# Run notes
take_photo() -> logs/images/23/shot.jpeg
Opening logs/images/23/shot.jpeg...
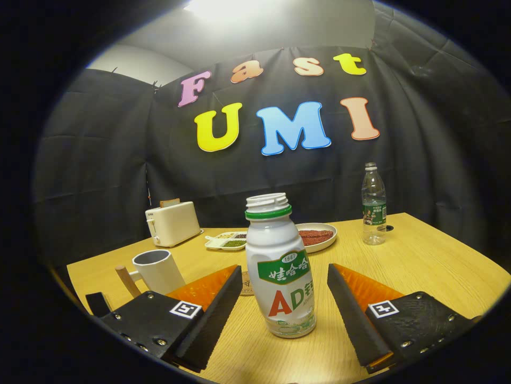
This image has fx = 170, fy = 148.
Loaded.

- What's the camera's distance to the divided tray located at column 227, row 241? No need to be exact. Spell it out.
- fifty-eight centimetres
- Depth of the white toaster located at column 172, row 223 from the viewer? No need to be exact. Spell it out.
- sixty-seven centimetres
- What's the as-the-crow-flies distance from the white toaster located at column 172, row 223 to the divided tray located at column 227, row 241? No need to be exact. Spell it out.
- twenty-seven centimetres
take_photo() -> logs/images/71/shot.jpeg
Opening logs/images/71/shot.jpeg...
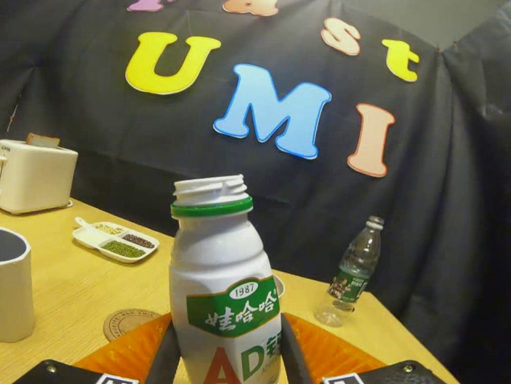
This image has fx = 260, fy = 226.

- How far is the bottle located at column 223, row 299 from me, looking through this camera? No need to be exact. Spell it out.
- ten centimetres
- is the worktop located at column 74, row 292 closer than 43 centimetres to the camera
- yes
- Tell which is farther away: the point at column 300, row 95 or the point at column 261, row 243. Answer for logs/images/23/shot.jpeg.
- the point at column 300, row 95
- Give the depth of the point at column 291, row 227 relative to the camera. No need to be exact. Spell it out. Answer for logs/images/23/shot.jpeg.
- fourteen centimetres
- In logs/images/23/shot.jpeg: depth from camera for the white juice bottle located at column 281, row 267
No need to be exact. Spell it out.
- twelve centimetres
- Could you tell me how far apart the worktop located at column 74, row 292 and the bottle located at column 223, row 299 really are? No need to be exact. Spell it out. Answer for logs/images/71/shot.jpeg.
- thirty-two centimetres
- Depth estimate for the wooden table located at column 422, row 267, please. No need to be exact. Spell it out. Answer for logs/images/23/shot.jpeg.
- eighteen centimetres
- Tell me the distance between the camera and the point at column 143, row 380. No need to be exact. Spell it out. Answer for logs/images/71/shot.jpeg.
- six centimetres
